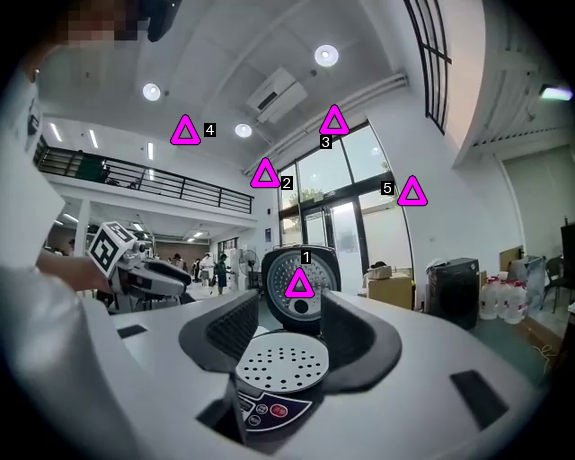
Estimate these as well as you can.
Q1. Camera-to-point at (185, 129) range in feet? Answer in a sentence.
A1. The camera sees the point at (185, 129) at a depth of 11.6 feet.

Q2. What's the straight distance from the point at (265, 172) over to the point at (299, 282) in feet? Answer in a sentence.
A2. The direct distance between the point at (265, 172) and the point at (299, 282) works out to 17.8 feet.

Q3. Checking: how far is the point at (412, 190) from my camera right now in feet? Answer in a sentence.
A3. In this image, the depth of the point at (412, 190) is roughly 6.5 feet.

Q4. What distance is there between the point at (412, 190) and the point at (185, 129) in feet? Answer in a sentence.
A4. distance from the point at (412, 190) to the point at (185, 129) is roughly 22.1 feet

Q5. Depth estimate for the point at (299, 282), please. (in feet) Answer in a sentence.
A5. From where the picture was taken, the point at (299, 282) is about 1.4 feet away.

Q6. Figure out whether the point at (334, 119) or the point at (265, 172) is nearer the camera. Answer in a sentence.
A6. Comparing the point at (265, 172) with the point at (334, 119), the nearer to the camera is the point at (334, 119).

